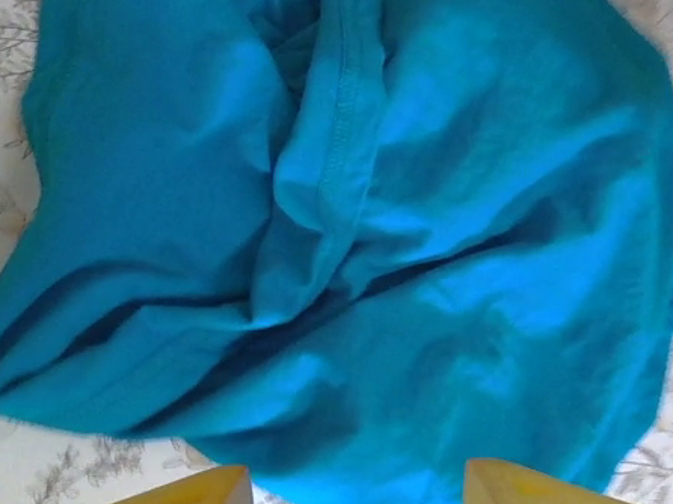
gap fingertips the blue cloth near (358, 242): 170 mm
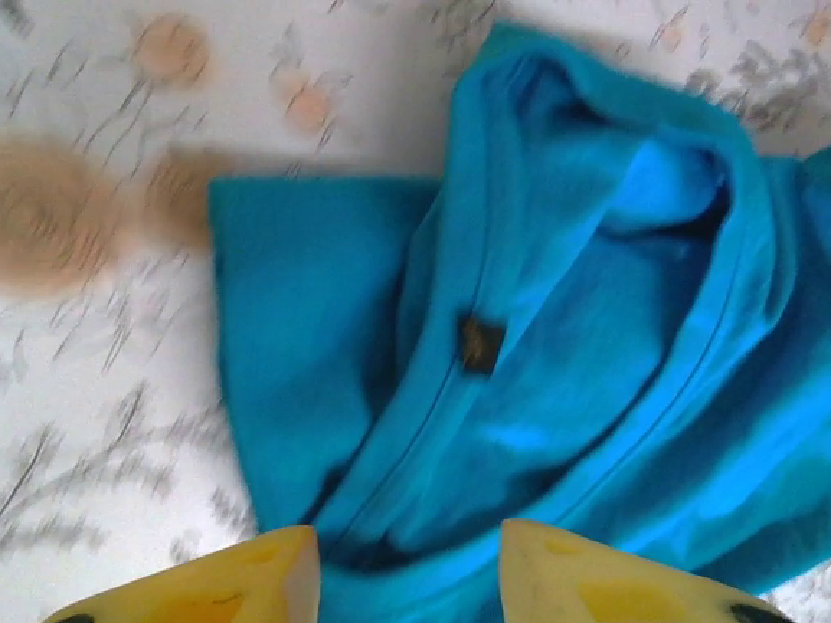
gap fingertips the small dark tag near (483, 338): 74 mm
